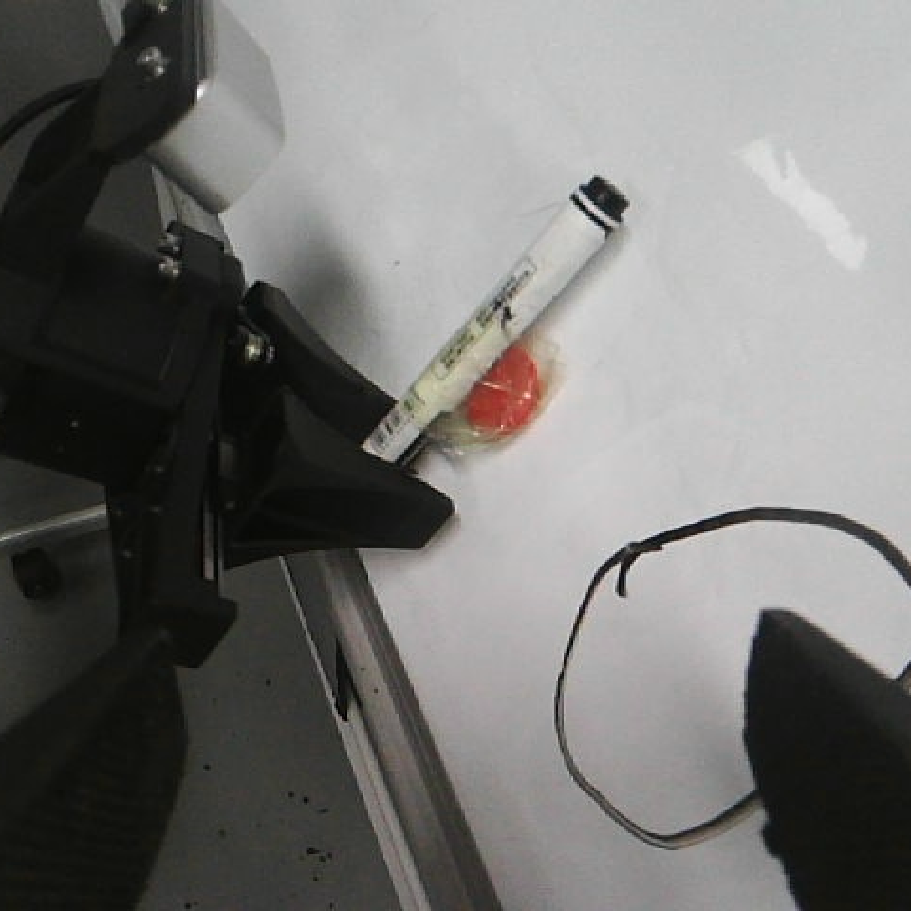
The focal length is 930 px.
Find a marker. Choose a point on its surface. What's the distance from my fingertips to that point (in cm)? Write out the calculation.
Where the fingertips would meet: pixel (474, 687), depth ≈ 11.7 cm
Marker: pixel (585, 223), depth ≈ 25.3 cm
Ahead = object depth - fingertip depth = 25.3 - 11.7 = 13.6 cm
Right of the fingertips ≈ 3.1 cm
Down from the fingertips ≈ -9.0 cm
Distance = √(ahead² + right² + down²) = √(13.6² + 3.1² + (-9.0)²) = 16.6 cm
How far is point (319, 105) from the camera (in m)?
0.375
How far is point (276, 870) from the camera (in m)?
1.047
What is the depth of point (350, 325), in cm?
34.4
